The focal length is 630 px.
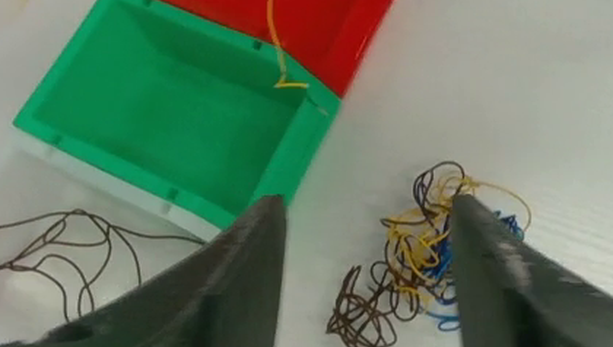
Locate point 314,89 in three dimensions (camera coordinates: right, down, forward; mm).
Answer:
(6, -59, 441)

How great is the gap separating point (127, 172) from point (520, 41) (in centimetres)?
30.6

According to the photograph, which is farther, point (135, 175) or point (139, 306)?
point (135, 175)

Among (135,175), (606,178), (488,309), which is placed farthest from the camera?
(606,178)

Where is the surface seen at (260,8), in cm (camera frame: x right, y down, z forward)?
(-3.7, -13.7, 51.9)

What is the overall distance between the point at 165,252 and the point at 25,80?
0.195 m

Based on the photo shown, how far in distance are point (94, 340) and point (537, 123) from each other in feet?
1.433

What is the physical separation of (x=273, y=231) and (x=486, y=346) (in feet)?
0.163

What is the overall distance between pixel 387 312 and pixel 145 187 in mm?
178

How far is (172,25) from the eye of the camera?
447mm

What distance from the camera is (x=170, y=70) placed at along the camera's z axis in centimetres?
51.5

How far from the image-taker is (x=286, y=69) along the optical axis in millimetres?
423

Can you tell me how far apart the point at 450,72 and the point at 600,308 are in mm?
419

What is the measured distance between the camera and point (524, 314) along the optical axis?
7.8 cm

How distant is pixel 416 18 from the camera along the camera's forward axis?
0.498 m

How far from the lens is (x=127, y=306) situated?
0.290 ft

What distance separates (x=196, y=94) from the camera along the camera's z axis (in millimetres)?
506

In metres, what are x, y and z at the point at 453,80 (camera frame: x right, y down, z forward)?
(0.114, -0.072, 0.478)

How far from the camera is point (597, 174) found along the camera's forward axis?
44.2cm

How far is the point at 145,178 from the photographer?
1.333 ft

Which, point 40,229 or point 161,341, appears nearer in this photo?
point 161,341

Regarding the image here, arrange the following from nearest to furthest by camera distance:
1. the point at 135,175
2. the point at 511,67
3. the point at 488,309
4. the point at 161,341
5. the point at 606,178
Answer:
the point at 161,341, the point at 488,309, the point at 135,175, the point at 606,178, the point at 511,67

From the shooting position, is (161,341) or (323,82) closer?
(161,341)
